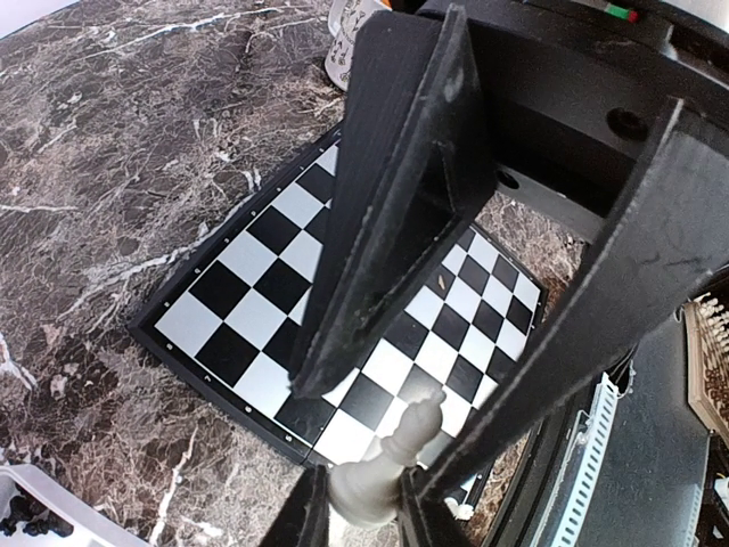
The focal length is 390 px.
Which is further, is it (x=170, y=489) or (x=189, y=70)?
(x=189, y=70)

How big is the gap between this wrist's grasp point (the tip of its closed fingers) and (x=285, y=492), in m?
0.17

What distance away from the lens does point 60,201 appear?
24.0 centimetres

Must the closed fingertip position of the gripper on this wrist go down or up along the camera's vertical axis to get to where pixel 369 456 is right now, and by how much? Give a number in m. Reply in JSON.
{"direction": "down", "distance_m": 0.069}

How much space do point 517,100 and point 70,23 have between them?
498 mm

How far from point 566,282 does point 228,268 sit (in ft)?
1.29

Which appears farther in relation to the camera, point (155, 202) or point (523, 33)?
point (155, 202)

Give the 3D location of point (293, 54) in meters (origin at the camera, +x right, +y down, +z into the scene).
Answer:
(-0.072, -0.259, 0.406)

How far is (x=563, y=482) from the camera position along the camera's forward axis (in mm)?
318

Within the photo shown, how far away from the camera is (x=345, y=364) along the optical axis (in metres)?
0.09

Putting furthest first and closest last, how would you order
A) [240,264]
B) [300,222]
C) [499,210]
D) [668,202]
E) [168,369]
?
1. [499,210]
2. [300,222]
3. [240,264]
4. [168,369]
5. [668,202]

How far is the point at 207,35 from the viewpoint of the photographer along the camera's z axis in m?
0.37

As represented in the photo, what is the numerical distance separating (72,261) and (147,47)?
254mm

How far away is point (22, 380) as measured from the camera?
0.610ft

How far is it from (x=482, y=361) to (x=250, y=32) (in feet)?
1.44

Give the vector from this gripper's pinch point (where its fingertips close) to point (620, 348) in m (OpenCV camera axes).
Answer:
(0.036, -0.044, -0.046)

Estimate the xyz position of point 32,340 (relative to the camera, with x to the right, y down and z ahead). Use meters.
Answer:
(-0.217, 0.044, 0.199)

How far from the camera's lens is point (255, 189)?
315 mm

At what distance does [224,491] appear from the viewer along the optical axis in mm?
216

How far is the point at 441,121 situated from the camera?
0.221 ft

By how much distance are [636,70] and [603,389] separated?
1.516 ft

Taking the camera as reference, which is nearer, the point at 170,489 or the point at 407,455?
the point at 407,455

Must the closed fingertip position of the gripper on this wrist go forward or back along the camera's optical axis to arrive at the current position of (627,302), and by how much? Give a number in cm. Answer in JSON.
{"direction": "back", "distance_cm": 4.7}

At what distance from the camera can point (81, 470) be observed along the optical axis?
18.3 centimetres

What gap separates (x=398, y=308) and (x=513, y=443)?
1.83 inches

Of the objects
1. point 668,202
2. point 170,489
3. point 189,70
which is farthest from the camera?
point 189,70

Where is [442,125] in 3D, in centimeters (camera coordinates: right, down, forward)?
(1.6, -2.8, 6.9)
